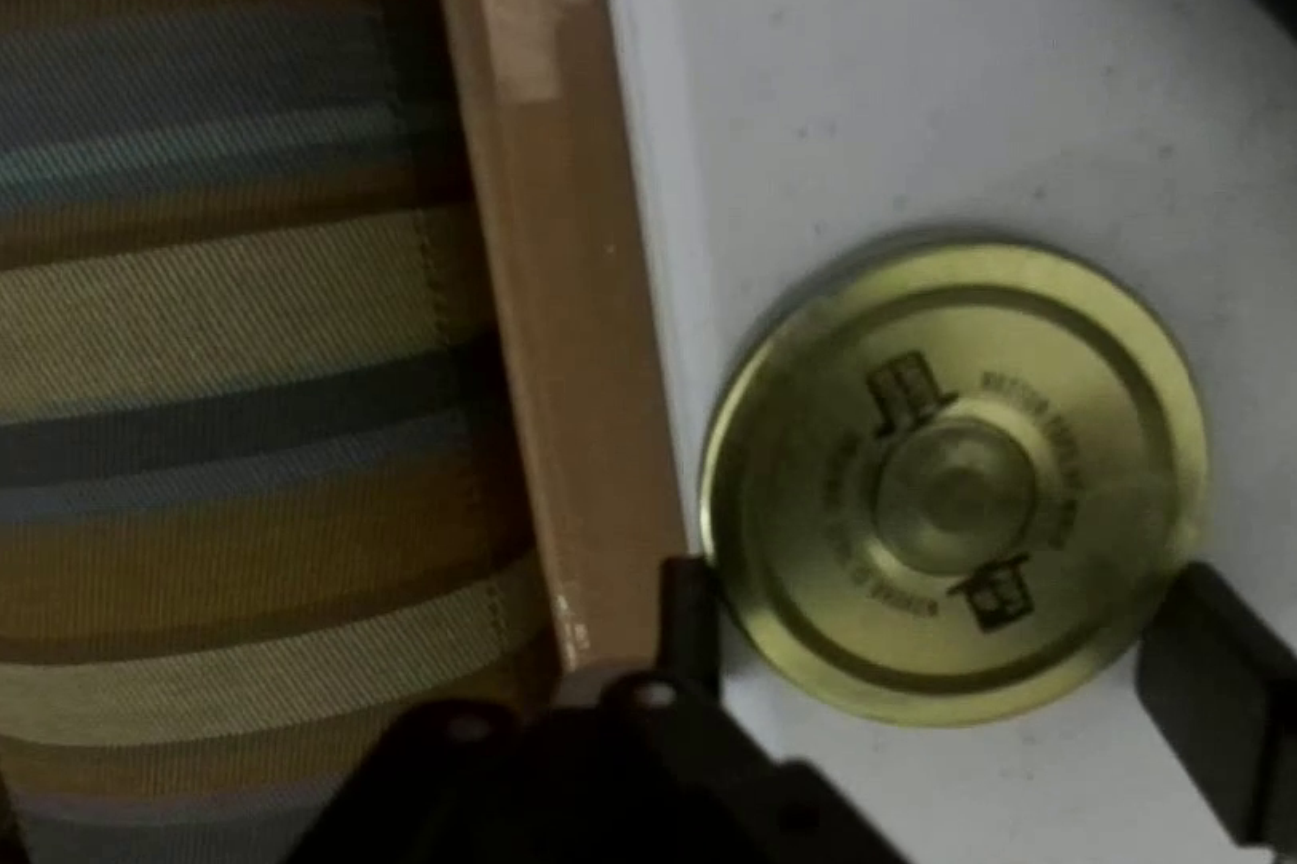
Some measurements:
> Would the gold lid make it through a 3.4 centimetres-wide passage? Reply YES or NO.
NO.
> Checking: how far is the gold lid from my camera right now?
15.2 centimetres.
